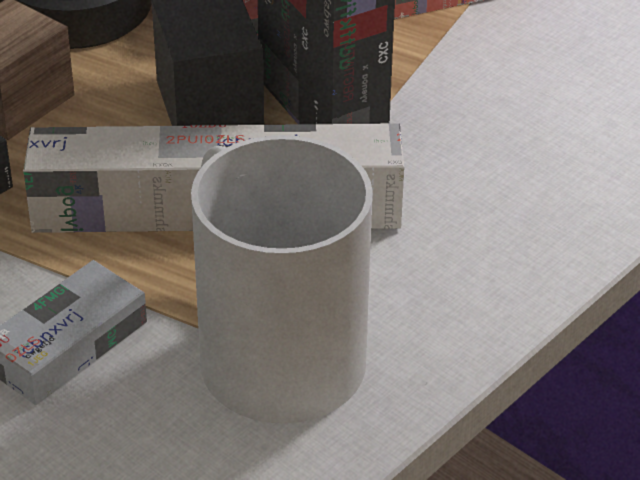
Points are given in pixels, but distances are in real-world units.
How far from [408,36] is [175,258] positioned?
0.795ft

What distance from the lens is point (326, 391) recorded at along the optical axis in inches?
33.28

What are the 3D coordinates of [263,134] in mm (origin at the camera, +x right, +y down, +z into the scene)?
(-30, -57, 943)

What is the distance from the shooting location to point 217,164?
827mm

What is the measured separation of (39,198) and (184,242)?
0.080 meters

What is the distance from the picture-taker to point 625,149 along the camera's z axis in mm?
1010

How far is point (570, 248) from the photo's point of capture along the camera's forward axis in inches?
37.28

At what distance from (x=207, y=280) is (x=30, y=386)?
0.109 meters

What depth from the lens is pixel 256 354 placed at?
0.822 metres

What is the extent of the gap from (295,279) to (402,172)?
0.520ft

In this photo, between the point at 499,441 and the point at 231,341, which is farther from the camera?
the point at 499,441

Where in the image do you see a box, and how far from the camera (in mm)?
(68, 330), 866 mm

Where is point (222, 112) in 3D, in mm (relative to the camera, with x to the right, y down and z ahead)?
(-55, -72, 999)

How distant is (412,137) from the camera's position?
1017 mm

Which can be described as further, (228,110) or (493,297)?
(228,110)

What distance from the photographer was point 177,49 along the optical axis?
3.198 ft

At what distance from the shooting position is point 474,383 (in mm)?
873

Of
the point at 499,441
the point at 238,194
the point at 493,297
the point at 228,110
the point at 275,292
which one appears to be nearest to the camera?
the point at 275,292
